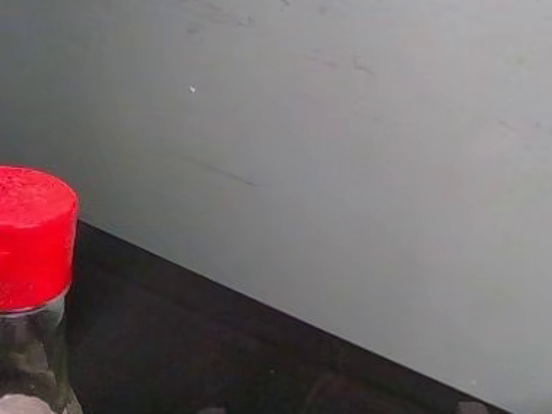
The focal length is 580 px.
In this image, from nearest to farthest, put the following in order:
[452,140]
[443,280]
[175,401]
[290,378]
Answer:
[175,401] < [290,378] < [452,140] < [443,280]

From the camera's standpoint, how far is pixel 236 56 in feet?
2.230

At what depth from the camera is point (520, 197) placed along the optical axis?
2.046ft

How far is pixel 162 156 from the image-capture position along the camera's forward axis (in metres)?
0.760

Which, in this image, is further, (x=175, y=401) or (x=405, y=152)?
(x=405, y=152)

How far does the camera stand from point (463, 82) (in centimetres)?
60.3

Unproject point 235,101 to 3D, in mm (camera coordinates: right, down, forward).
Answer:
(-49, -128, 700)

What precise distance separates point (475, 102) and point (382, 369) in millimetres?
342

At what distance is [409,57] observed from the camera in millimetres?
614

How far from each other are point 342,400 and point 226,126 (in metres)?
0.435

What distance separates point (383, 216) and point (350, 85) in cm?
16.1

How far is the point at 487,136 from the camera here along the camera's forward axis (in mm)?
614

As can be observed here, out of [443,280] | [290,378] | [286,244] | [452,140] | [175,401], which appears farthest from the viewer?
[286,244]

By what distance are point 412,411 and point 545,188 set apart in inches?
14.19

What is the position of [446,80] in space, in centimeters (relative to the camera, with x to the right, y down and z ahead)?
(18.3, -13.5, 60.9)

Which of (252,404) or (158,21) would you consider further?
(158,21)

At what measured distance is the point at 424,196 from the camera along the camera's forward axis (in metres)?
0.660

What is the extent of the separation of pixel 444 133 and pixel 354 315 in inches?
10.50

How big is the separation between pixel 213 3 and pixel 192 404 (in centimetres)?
48.9

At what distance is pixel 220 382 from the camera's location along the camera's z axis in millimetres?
342

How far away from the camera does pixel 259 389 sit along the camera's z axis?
34.4cm

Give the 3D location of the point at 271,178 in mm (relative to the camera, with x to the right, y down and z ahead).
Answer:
(-5, -35, 718)

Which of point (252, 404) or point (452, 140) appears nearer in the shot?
point (252, 404)
